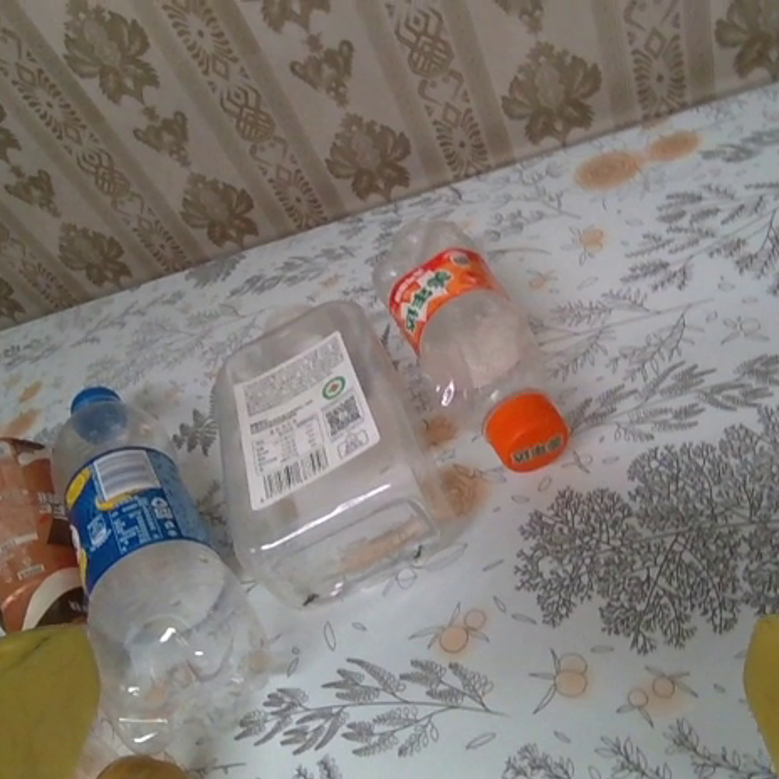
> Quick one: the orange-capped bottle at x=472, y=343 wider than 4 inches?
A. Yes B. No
B
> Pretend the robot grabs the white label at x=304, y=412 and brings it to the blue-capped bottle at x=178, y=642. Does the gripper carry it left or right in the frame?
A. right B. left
B
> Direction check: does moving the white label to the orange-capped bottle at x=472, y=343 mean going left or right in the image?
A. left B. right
B
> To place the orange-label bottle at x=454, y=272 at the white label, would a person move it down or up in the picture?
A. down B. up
A
